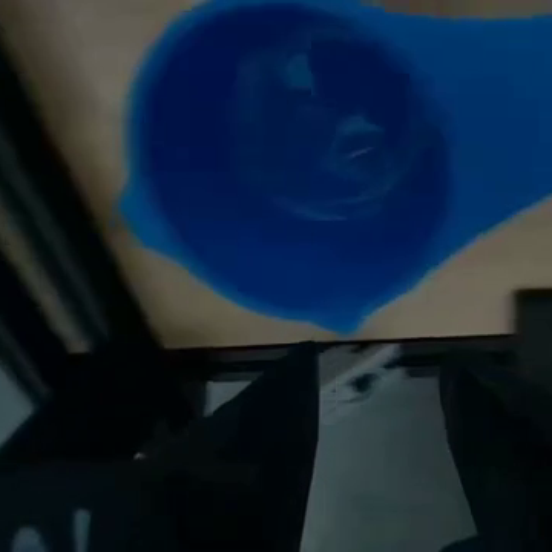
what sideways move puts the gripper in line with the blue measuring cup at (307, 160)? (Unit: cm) Left: 2.1 centimeters.
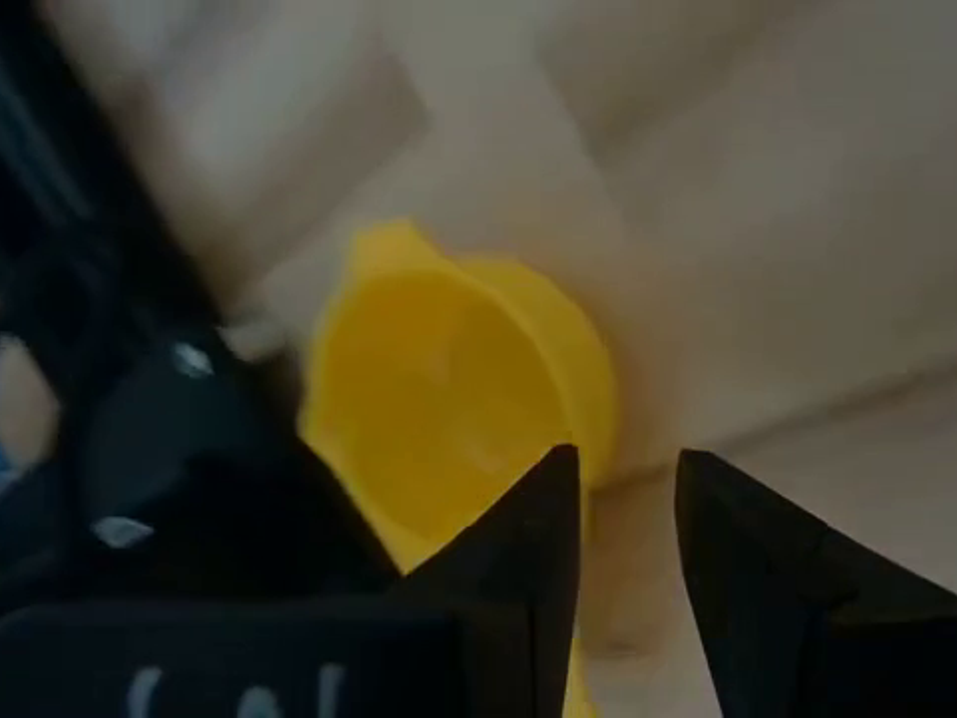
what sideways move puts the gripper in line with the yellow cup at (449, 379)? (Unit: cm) Left: 4.0 centimeters.
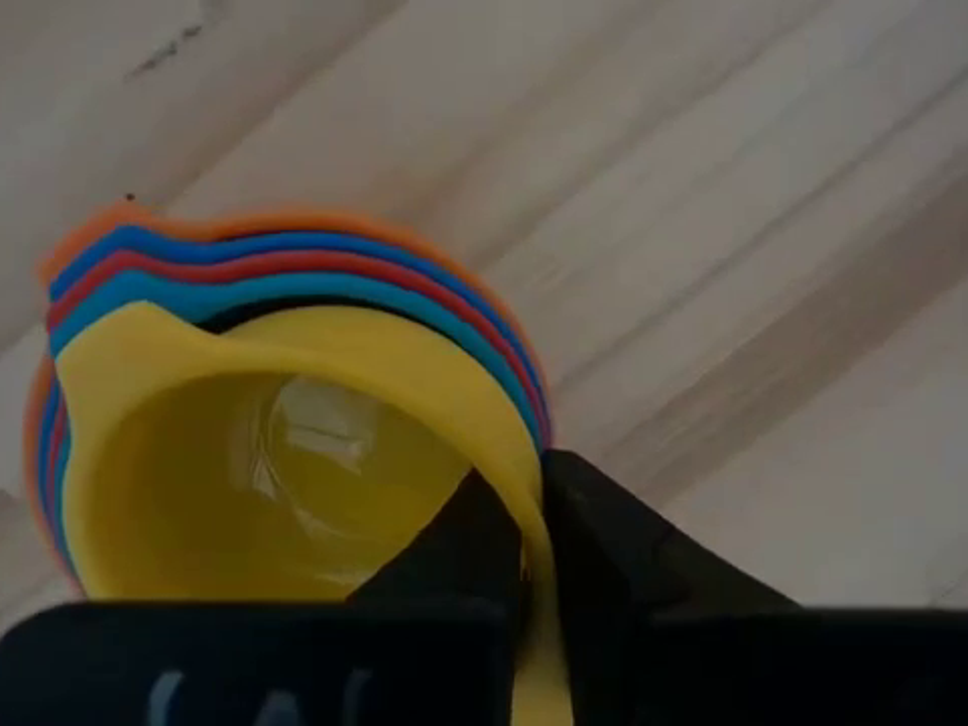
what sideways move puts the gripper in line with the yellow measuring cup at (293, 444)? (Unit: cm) Left: 4.6 centimeters.
